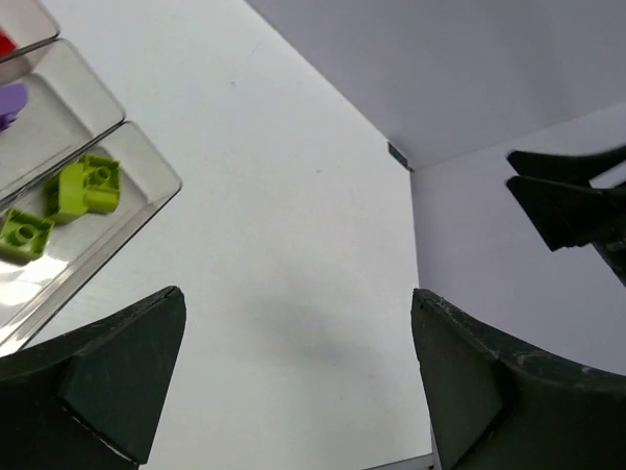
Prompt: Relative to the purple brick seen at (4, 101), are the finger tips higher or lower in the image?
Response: lower

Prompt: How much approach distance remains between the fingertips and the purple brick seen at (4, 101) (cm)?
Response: approx. 20.7 cm

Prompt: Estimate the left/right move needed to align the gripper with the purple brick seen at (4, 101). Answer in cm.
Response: 23.6 cm left

